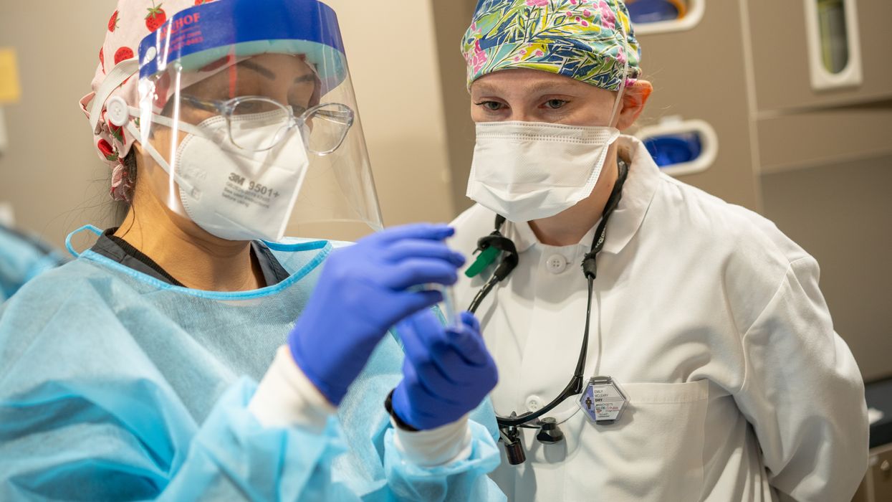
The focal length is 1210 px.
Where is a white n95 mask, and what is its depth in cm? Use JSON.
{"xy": [239, 177], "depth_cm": 118.3}
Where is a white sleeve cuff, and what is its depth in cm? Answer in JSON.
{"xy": [289, 397], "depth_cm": 105.8}
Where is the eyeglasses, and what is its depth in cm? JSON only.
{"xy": [279, 120], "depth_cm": 121.2}
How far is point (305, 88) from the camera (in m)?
1.24
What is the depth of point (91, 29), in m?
1.57
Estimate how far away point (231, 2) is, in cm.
118.2
